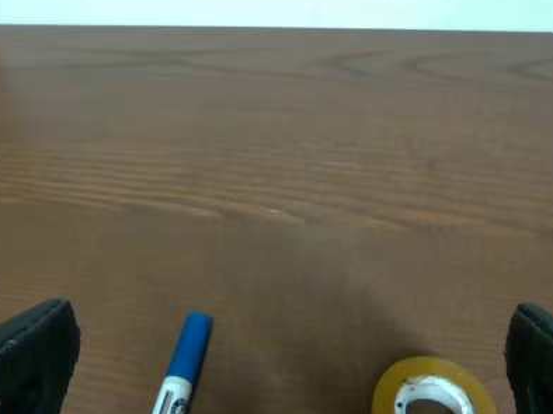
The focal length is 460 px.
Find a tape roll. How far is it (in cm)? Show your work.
Location: (430, 378)
Endpoints: (376, 387), (484, 387)
Apparent span = 484 − 376 = 108 px
True span ≈ 5.0 cm
Distance from the camera = focal length × true span / apparent span = 460 × 5.0 / 108 = 21.3 cm
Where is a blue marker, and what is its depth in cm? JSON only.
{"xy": [180, 381], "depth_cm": 22.6}
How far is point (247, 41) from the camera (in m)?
0.57
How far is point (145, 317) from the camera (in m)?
0.27
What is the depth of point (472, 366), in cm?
23.9
